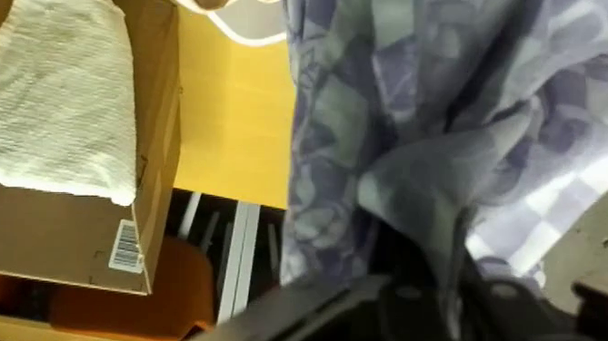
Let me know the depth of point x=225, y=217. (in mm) Point x=225, y=217 is at a depth of 2686 mm.
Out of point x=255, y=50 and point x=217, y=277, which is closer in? Between point x=255, y=50 and point x=217, y=277, the one closer to the camera is point x=255, y=50.
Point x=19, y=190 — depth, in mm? The distance between the lens and point x=19, y=190 is 986 mm.
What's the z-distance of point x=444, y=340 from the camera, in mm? In this image, the depth of point x=444, y=340 is roughly 103 mm.
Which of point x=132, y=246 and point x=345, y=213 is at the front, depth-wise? In this photo, of point x=132, y=246 and point x=345, y=213, the one closer to the camera is point x=345, y=213.
